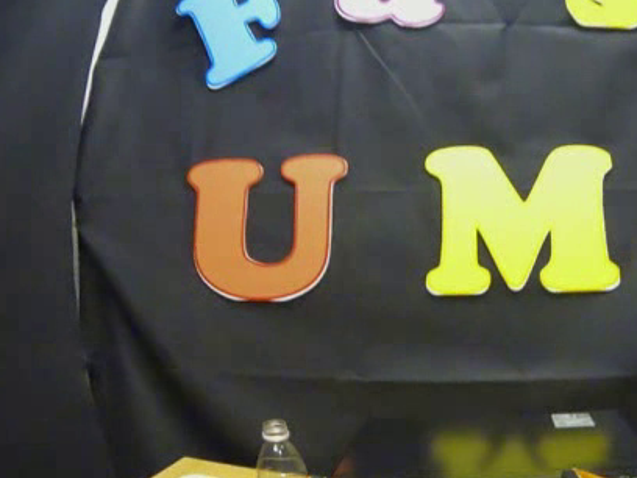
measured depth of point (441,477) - 36.9 cm
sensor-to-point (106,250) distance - 91.9 cm
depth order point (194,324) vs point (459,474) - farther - point (194,324)
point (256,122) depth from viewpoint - 92.9 cm
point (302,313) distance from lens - 84.7 cm
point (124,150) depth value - 94.6 cm
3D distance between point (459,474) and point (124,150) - 88.2 cm
